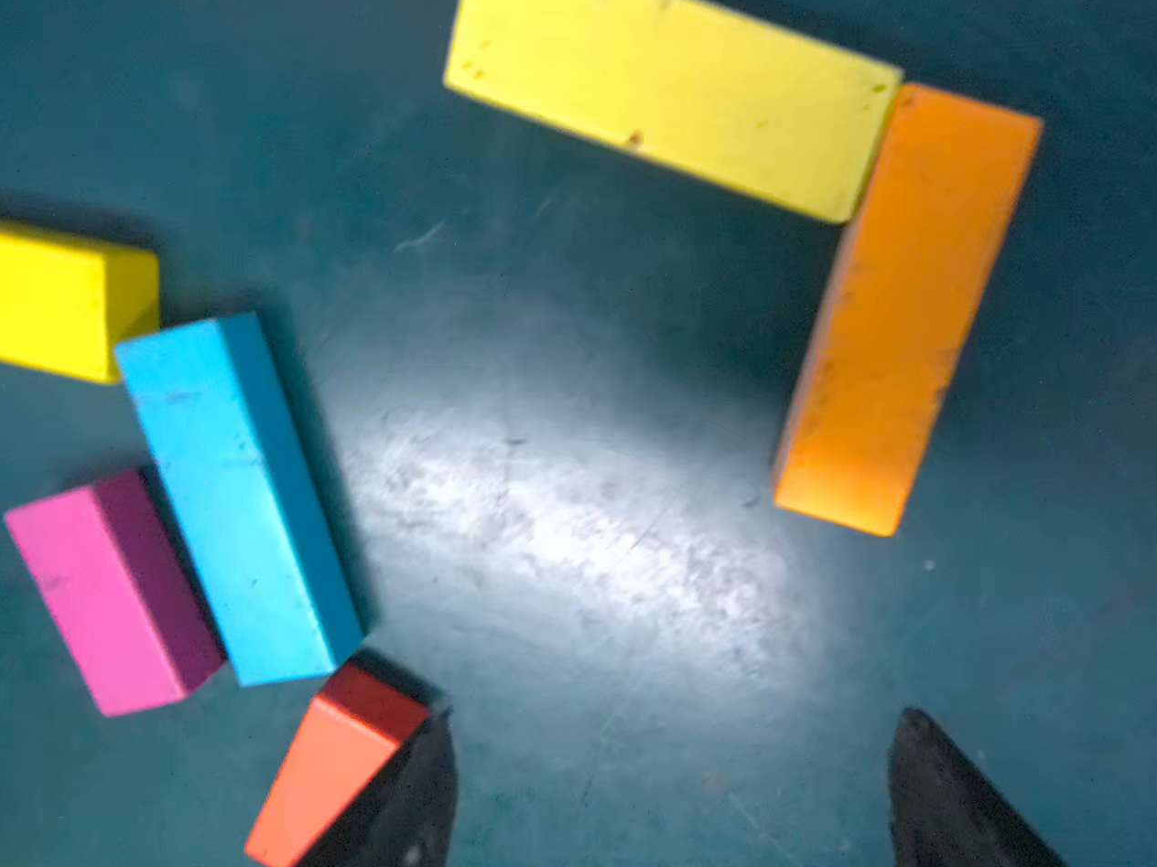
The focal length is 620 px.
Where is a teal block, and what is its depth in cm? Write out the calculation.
Location: (236, 502)
Opposite edges: (183, 326), (306, 678)
Apparent size = √((306 − 183)² + (678 − 326)²) = 373 px
Actual size ≈ 8.9 cm
Depth = focal length × actual size / apparent size = 620 × 8.9 / 373 = 14.8 cm
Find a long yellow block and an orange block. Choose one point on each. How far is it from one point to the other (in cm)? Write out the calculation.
Long yellow block: pixel (669, 69), depth ≈ 12.6 cm
Orange block: pixel (905, 311), depth ≈ 13.2 cm
Gap in the image plane ≈ 6.8 cm
Depth gap = 13.2 − 12.6 = 0.6 cm
Straight-line distance = √(gap in the image plane² + depth gap²) = √(6.8² + 0.6²) = 6.8 cm
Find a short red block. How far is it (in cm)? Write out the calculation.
Location: (325, 775)
Opposite edges: (246, 852), (388, 686)
Apparent size = √((388 − 246)² + (852 − 686)²) = 218 px
Actual size ≈ 6.3 cm
Depth = focal length × actual size / apparent size = 620 × 6.3 / 218 = 17.9 cm
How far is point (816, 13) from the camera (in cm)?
13.5
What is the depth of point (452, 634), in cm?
17.4
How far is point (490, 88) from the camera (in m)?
0.129
